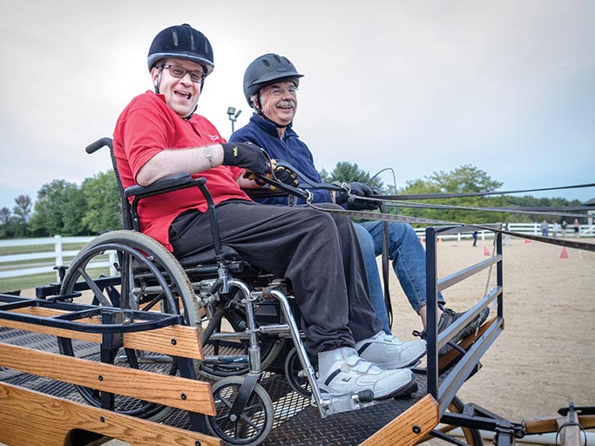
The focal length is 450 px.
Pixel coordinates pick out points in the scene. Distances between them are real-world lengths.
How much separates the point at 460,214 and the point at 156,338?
123ft

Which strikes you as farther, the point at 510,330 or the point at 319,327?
the point at 510,330

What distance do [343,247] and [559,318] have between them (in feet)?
20.0

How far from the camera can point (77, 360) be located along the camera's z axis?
6.12 feet

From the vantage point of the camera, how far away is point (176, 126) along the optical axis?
7.80 feet

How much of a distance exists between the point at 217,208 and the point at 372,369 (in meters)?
1.05

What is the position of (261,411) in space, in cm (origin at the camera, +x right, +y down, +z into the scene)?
(-16, 86, 205)

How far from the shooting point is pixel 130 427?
1744 millimetres

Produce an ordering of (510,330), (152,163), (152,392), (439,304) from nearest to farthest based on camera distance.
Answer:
(152,392)
(152,163)
(439,304)
(510,330)

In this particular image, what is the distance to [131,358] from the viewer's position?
6.79 ft

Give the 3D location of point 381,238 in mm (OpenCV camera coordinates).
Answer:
(528, 96, 2860)

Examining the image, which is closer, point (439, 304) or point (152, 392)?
point (152, 392)

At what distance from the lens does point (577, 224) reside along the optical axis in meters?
30.6

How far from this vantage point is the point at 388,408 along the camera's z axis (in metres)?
2.09

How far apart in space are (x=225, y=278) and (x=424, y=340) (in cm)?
97

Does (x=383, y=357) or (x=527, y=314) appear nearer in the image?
(x=383, y=357)

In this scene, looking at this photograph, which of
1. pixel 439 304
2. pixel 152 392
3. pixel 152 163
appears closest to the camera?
pixel 152 392

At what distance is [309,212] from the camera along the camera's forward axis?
199 centimetres

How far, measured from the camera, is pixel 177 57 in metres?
2.38

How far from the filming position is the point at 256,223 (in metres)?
2.06

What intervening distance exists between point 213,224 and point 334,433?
1.04 meters

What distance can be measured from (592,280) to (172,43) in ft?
37.0

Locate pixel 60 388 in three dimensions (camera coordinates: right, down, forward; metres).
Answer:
(-1.35, 0.94, 2.51)
